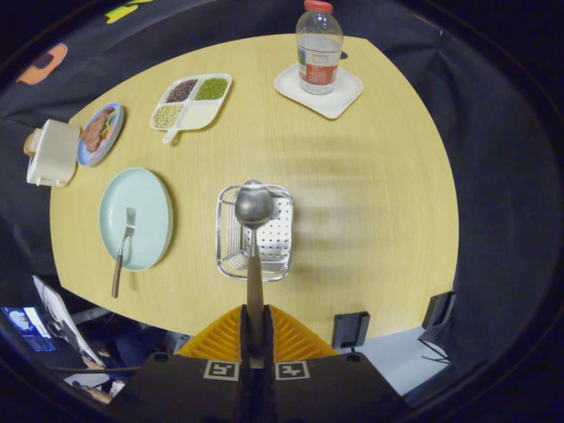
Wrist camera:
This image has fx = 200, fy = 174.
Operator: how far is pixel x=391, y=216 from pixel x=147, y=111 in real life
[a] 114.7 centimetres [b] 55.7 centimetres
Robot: b
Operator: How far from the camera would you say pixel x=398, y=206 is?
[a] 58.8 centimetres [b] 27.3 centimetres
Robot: b
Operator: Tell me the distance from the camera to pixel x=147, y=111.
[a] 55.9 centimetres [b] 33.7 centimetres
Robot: b
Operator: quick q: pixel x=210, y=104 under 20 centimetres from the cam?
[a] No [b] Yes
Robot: a
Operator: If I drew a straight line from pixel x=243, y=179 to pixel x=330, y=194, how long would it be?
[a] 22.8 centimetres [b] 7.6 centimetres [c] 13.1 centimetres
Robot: c
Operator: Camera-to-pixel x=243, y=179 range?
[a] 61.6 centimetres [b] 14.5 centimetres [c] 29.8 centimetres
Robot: c
